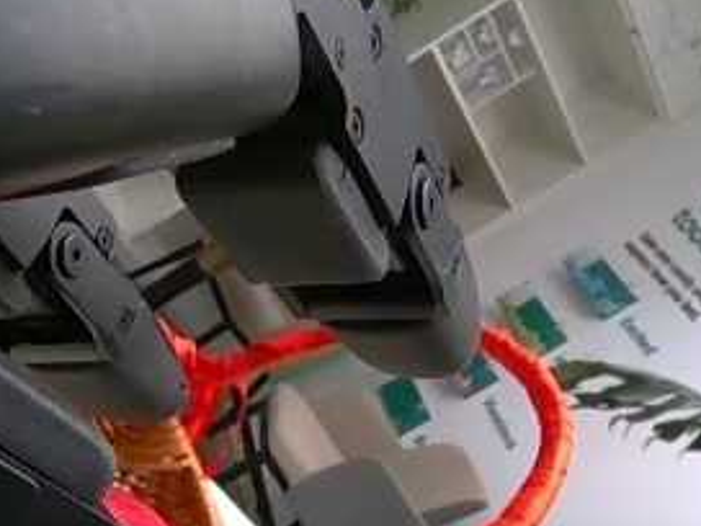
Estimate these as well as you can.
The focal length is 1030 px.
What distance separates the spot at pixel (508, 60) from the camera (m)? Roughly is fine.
4.09
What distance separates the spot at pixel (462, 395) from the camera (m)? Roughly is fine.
3.70
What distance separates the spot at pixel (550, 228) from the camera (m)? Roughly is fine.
4.06
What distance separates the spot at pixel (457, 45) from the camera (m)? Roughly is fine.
4.01
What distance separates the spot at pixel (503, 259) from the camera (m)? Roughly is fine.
4.08
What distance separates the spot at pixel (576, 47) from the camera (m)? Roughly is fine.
4.18
